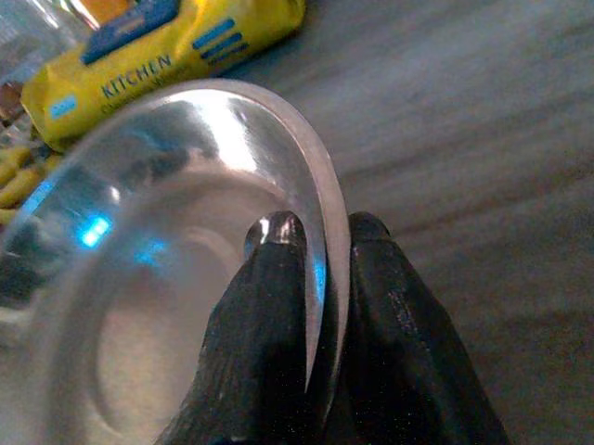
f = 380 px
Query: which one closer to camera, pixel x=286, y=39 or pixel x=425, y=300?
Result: Pixel x=425, y=300
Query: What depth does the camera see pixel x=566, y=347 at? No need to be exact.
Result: 79 millimeters
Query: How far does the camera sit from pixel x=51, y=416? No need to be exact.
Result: 135 millimeters
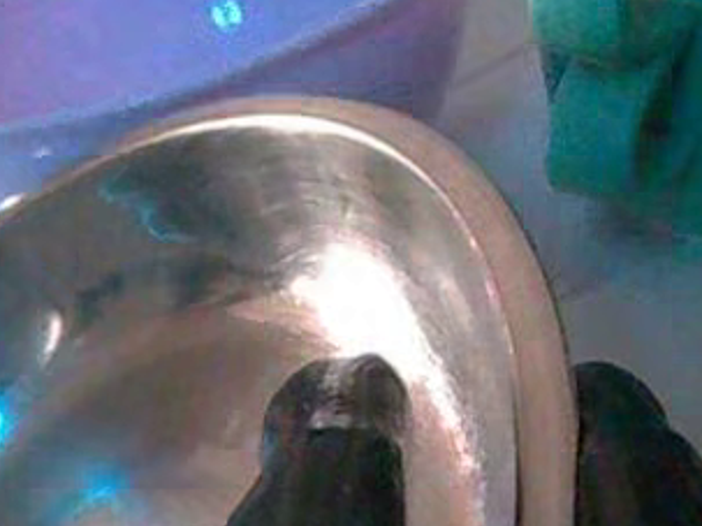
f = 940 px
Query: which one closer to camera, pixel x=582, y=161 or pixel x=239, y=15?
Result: Pixel x=582, y=161
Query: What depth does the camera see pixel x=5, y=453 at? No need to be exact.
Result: 176 millimeters
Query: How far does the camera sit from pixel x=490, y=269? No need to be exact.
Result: 101 millimeters
